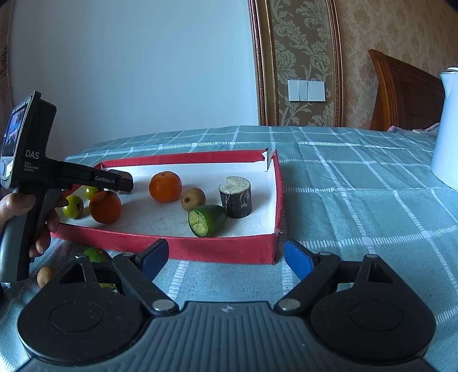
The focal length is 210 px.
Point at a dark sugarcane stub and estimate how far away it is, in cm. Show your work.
Location: (236, 194)
Endpoints: (233, 176), (237, 218)
Apparent size = √((237 − 233)² + (218 − 176)²) = 42 px
True size ≈ 4.7 cm
Distance = focal length × true size ÷ apparent size = 210 × 4.7 ÷ 42 = 23.5 cm
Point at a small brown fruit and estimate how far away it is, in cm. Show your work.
Location: (193, 198)
Endpoints: (181, 203), (204, 193)
Apparent size = √((204 − 181)² + (203 − 193)²) = 25 px
True size ≈ 2.9 cm
Distance = focal length × true size ÷ apparent size = 210 × 2.9 ÷ 25 = 24.4 cm
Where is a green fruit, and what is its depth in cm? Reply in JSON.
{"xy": [75, 207], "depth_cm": 24.5}
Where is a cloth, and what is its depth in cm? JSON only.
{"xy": [361, 193], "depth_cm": 25.5}
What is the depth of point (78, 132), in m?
0.81
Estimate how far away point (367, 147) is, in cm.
41.4
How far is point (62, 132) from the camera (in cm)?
79.0
